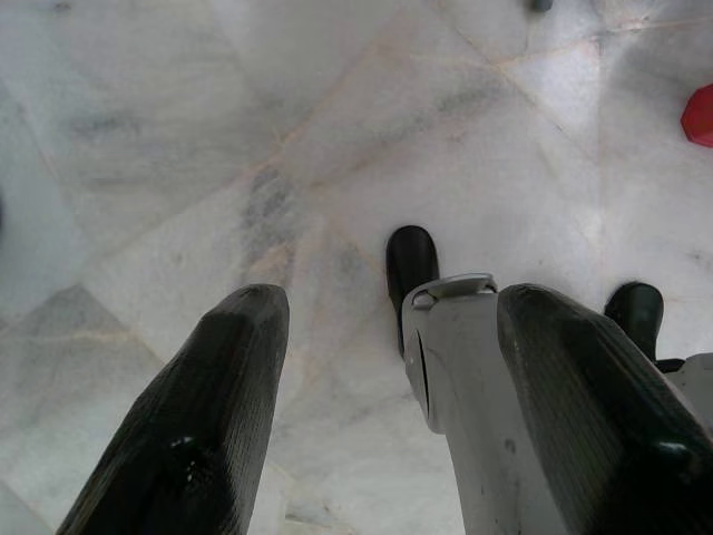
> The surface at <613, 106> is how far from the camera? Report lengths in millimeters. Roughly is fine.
I'd say 618 mm.
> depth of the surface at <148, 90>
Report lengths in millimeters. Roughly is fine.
I'd say 633 mm.
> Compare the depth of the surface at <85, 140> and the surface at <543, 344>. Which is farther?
The surface at <85, 140> is more distant.
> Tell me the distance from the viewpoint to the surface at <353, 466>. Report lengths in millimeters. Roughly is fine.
Estimated at 675 mm.
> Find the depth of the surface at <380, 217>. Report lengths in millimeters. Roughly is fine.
Around 639 mm.
